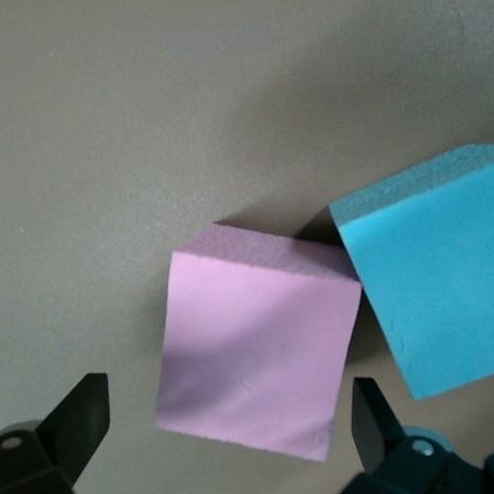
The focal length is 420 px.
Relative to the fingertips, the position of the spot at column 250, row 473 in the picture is lower.
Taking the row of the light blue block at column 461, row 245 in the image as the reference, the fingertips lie below it.
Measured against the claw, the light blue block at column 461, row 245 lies right.
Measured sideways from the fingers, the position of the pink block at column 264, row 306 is 1.3 cm right.
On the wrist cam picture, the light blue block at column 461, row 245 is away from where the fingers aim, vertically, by 6.5 cm up.
